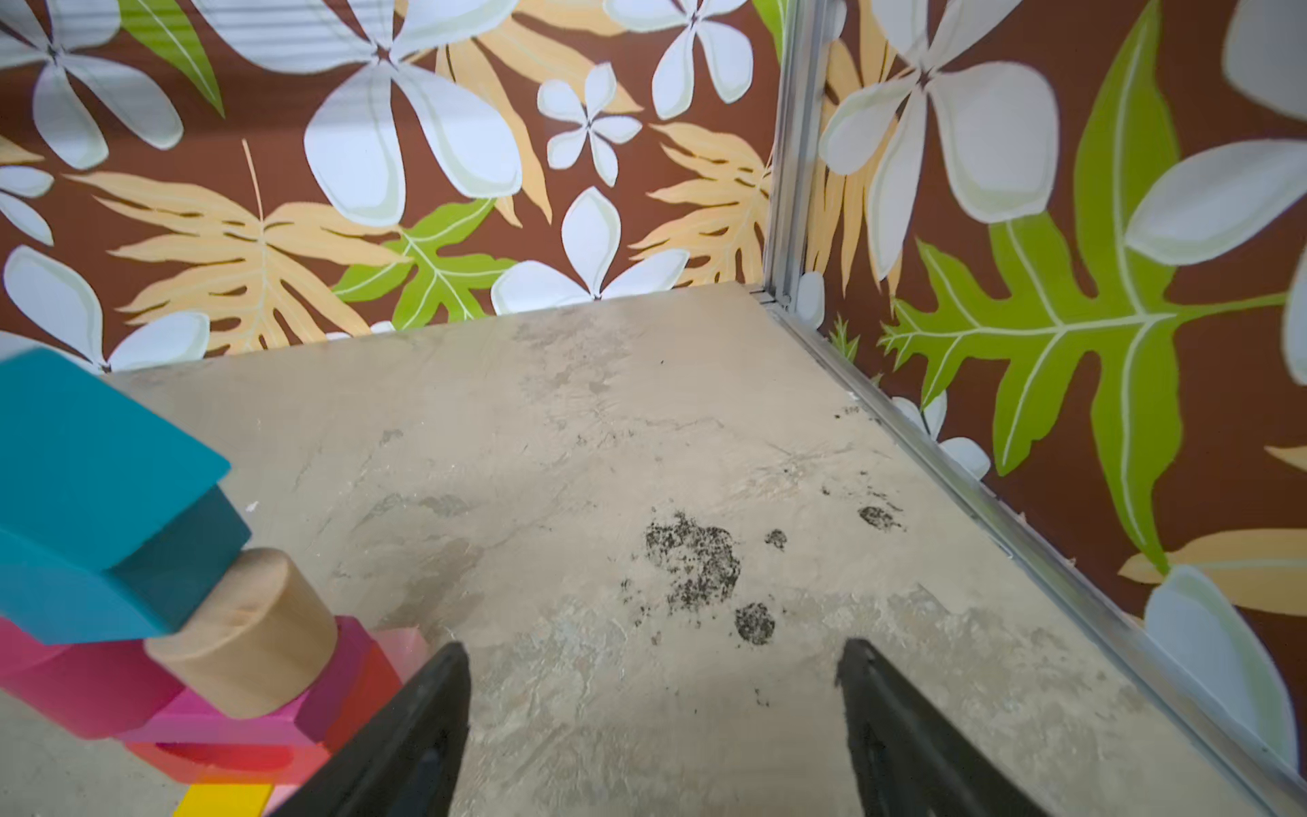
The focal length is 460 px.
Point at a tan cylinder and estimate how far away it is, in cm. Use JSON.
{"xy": [252, 648], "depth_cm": 11.0}
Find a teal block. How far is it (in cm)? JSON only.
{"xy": [124, 534], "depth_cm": 8.7}
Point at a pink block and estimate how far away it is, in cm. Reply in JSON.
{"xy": [188, 722], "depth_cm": 12.2}
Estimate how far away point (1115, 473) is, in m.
0.247
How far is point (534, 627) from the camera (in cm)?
21.7
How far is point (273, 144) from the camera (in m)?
0.404
